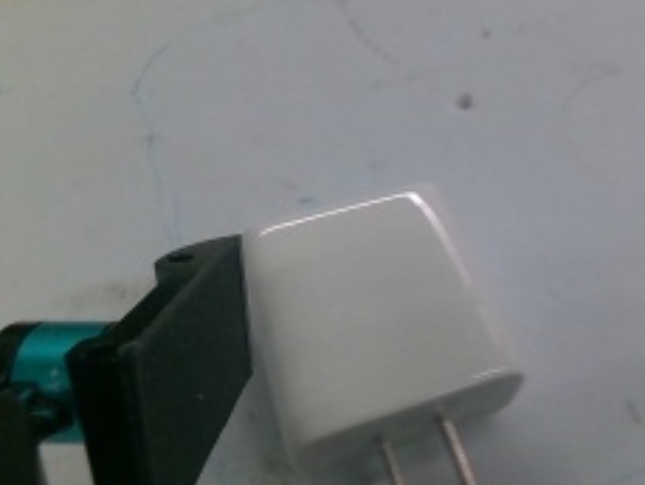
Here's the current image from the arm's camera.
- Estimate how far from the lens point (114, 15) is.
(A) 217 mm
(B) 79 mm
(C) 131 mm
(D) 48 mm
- A
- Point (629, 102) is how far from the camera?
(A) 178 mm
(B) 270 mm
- A
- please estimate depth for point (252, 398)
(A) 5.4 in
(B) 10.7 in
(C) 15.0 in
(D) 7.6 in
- A
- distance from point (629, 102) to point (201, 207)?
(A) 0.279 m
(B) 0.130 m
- B
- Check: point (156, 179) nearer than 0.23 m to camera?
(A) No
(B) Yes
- B
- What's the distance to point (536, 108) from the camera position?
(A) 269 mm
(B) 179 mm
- B
